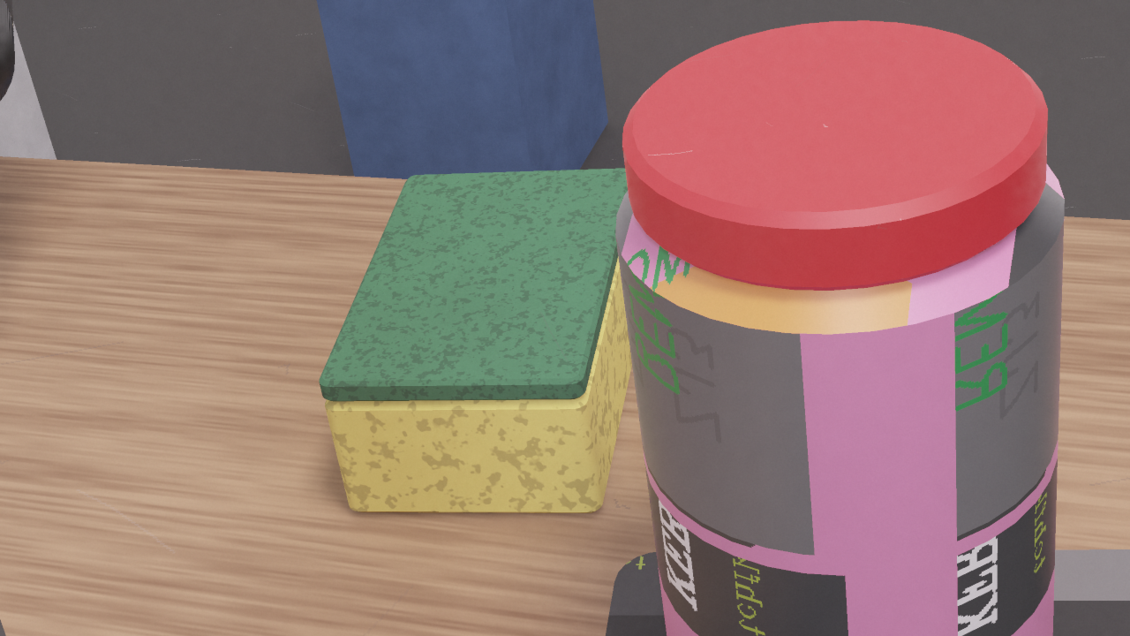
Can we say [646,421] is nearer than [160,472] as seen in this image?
Yes

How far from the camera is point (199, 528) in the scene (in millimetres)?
465

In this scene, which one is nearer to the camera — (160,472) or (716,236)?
(716,236)

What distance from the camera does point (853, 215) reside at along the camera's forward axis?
29.7cm

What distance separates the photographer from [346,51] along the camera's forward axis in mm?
2066

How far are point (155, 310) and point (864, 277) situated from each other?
0.302m

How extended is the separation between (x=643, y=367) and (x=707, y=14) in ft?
7.421

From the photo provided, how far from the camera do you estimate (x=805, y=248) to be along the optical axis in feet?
0.984

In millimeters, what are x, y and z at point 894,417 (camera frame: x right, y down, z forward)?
(55, 17, 314)

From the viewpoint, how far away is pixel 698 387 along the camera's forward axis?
0.324m

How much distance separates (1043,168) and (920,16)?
87.32 inches

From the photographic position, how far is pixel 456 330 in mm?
449

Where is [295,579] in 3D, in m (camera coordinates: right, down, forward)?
(-0.064, 0.062, 0.444)

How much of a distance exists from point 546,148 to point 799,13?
0.565 meters

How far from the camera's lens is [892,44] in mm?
343

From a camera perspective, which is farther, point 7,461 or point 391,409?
point 7,461

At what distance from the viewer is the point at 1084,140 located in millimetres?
2153
